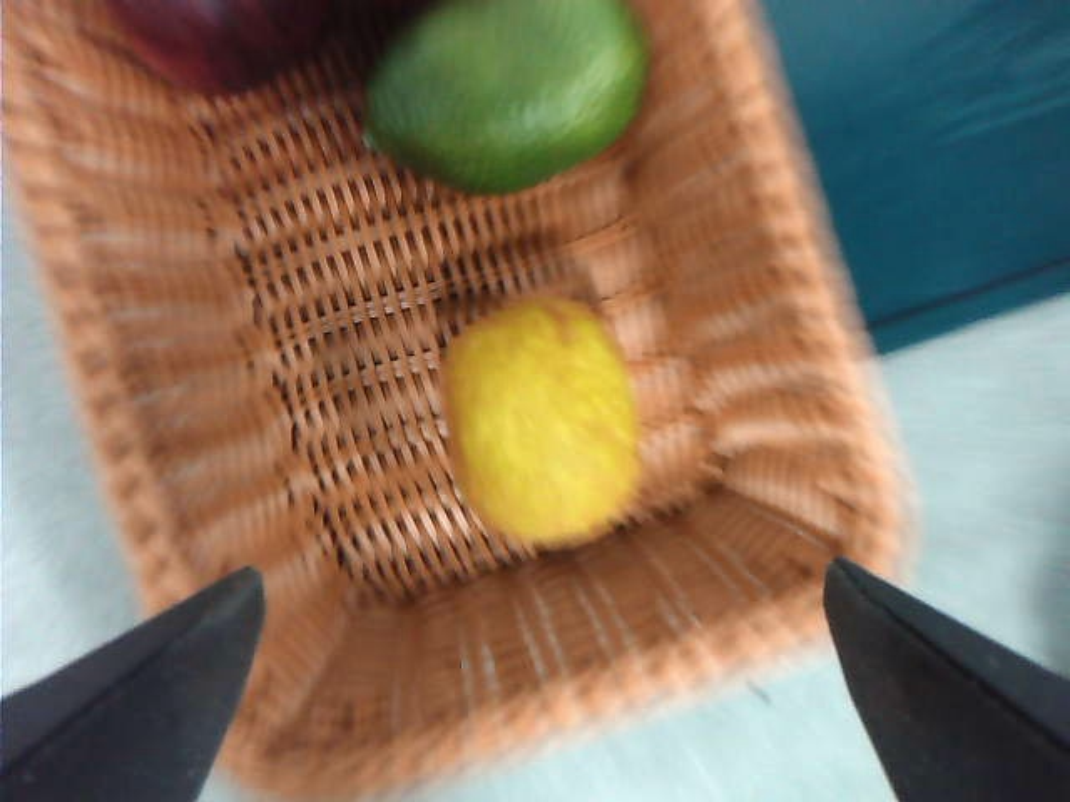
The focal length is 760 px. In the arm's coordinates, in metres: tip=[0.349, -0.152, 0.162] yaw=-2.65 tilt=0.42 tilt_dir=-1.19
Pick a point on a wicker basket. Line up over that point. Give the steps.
Wicker basket: pixel (264, 288)
Spot straight below the gripper: (537, 528)
Gap right in the picture ≈ -0.086 m
Gap up in the picture ≈ 0.074 m
Picture right, in the arm's axes = (cos(yaw), sin(yaw)) = (cos(-2.65), sin(-2.65)) = (-0.882, -0.472)
Picture up, in the arm's axes = (-sin(yaw), cos(yaw)) = (0.472, -0.882)
Move = gap right × picture right + gap up × picture up = -0.086 × (-0.882, -0.472) + 0.074 × (0.472, -0.882) = (0.111, -0.025) m
Goal = tip + move = (0.349, -0.152) + (0.111, -0.025) = (0.460, -0.177) m
Distance to move = √(0.111² + (-0.025)²) = 0.114 m
Lined up before moving (within 0.02 m)? 0.114 ≥ 0.02, so no
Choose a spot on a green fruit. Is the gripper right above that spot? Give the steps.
Green fruit: pixel (495, 92)
Spot straight below the gripper: (537, 528)
Gap right in the picture ≈ -0.010 m
Gap up in the picture ≈ 0.117 m
Picture right, in the arm's axes = (cos(yaw), sin(yaw)) = (cos(-2.65), sin(-2.65)) = (-0.882, -0.472)
Picture up, in the arm's axes = (-sin(yaw), cos(yaw)) = (0.472, -0.882)
Move = gap right × picture right + gap up × picture up = -0.010 × (-0.882, -0.472) + 0.117 × (0.472, -0.882) = (0.064, -0.098) m
Goal = tip + move = (0.349, -0.152) + (0.064, -0.098) = (0.413, -0.250) m
Distance to move = √(0.064² + (-0.098)²) = 0.117 m
Lined up (within 0.02 m)? 0.117 ≥ 0.02, so no
